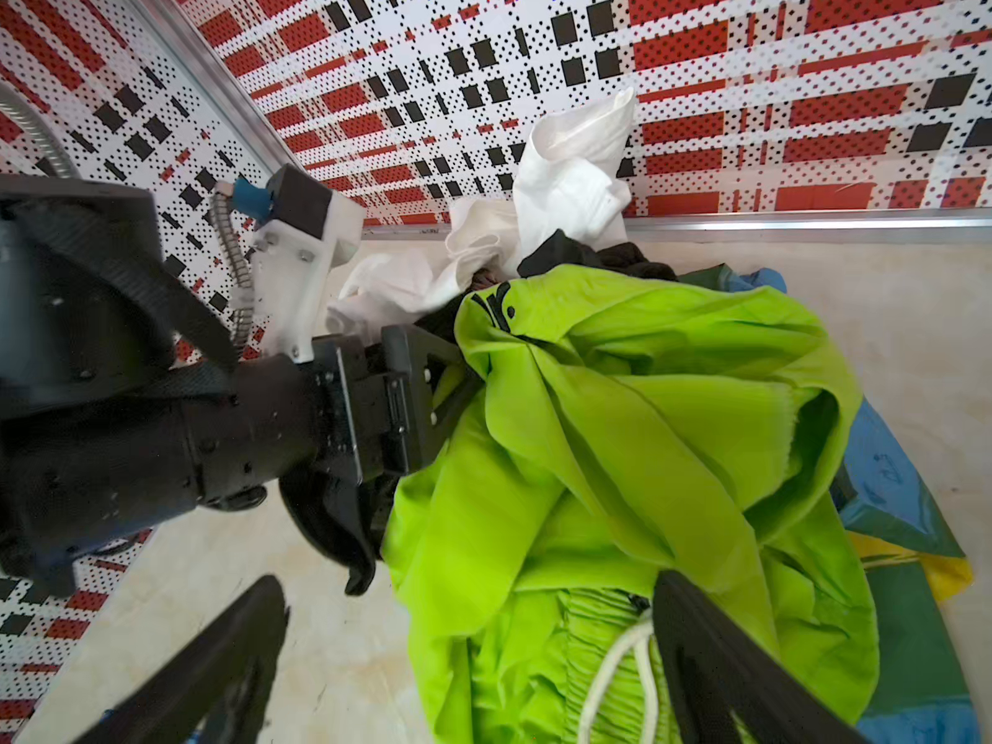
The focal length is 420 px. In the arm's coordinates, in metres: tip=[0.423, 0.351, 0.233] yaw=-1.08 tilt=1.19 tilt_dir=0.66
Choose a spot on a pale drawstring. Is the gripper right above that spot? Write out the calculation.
Pale drawstring: at (604, 671)
Where the gripper would land: (585, 666)
Error right in the image ~ 0.008 m
Error up in the image ~ -0.002 m
Image right, in the arm's axes = (cos(yaw), sin(yaw)) = (cos(-1.08), sin(-1.08)) = (0.471, -0.882)
Image up, in the arm's axes = (-sin(yaw), cos(yaw)) = (0.882, 0.471)
Move = error right * image right + error up * image up = 0.008 * (0.471, -0.882) + (-0.002) * (0.882, 0.471) = (0.002, -0.008) m
Goal = tip + move = (0.423, 0.351) + (0.002, -0.008) = (0.425, 0.343) m
Distance to move = sqrt(0.002**2 + (-0.008)**2) = 0.008 m
Lined up (within 0.02 m)? 0.008 < 0.02, so yes
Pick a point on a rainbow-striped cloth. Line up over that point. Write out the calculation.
Rainbow-striped cloth: at (888, 502)
Where the gripper would land: (585, 666)
Error right in the image ~ 0.164 m
Error up in the image ~ 0.065 m
Image right, in the arm's axes = (cos(yaw), sin(yaw)) = (cos(-1.08), sin(-1.08)) = (0.471, -0.882)
Image up, in the arm's axes = (-sin(yaw), cos(yaw)) = (0.882, 0.471)
Move = error right * image right + error up * image up = 0.164 * (0.471, -0.882) + 0.065 * (0.882, 0.471) = (0.135, -0.114) m
Goal = tip + move = (0.423, 0.351) + (0.135, -0.114) = (0.558, 0.237) m
Distance to move = sqrt(0.135**2 + (-0.114)**2) = 0.177 m
Already lined up (within 0.02 m)? 0.177 >= 0.02, so no
